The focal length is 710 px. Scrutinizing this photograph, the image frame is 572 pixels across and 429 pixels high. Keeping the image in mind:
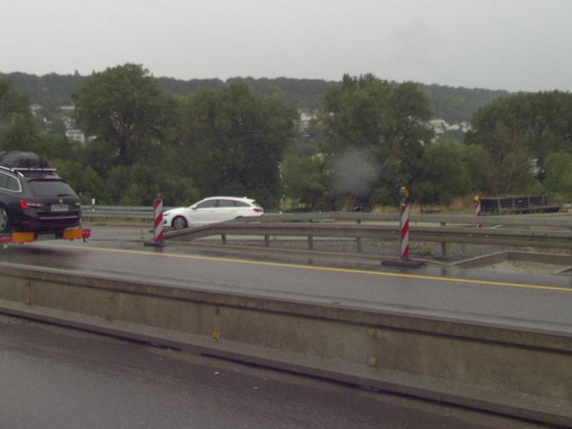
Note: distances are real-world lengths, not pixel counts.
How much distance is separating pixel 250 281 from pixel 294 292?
1480 millimetres

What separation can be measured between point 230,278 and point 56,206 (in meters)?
5.27

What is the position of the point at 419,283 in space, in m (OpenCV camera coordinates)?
(2.10, 1.07, 11.66)

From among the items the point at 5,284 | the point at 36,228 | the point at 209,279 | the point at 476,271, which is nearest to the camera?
the point at 5,284

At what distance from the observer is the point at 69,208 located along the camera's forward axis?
1532 centimetres

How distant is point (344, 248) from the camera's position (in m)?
18.6

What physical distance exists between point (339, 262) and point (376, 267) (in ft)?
2.84

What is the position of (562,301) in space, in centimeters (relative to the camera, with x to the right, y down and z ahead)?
(365, 111, 991)

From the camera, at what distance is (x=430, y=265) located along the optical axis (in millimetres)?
13986

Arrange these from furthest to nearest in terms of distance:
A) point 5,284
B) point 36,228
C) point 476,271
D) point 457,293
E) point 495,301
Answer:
point 36,228 → point 476,271 → point 457,293 → point 495,301 → point 5,284

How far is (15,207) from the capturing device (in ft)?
51.4

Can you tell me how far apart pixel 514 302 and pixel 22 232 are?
34.1ft

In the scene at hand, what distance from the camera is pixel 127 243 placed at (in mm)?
19648

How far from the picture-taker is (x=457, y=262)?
1451cm

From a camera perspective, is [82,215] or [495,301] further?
[82,215]

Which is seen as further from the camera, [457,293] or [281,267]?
[281,267]

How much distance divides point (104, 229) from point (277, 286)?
285 inches

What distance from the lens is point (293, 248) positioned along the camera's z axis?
58.4ft

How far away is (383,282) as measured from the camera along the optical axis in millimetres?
11819

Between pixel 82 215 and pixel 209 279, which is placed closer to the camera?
pixel 209 279

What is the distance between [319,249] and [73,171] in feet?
20.9

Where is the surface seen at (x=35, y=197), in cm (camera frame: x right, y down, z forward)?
(-556, -34, 1521)

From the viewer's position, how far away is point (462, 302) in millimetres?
9636
